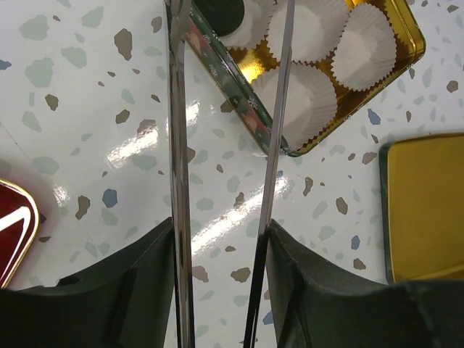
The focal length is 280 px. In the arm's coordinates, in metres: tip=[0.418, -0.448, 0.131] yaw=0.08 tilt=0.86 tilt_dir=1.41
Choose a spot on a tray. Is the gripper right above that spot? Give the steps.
Tray: at (233, 68)
Spot straight below the gripper: (192, 201)
Offset right in the picture ≈ 0.022 m
Offset up in the picture ≈ 0.104 m
Picture right, in the arm's axes = (cos(yaw), sin(yaw)) = (cos(0.08), sin(0.08)) = (0.997, 0.080)
Picture up, in the arm's axes = (-sin(yaw), cos(yaw)) = (-0.080, 0.997)
Move = offset right * picture right + offset up * picture up = 0.022 * (0.997, 0.080) + 0.104 * (-0.080, 0.997) = (0.014, 0.105) m
Goal = tip + move = (0.418, -0.448) + (0.014, 0.105) = (0.432, -0.343) m
Length of the move = sqrt(0.014^2 + 0.105^2) = 0.106 m
Lined up (within 0.02 m)? 0.106 >= 0.02, so no
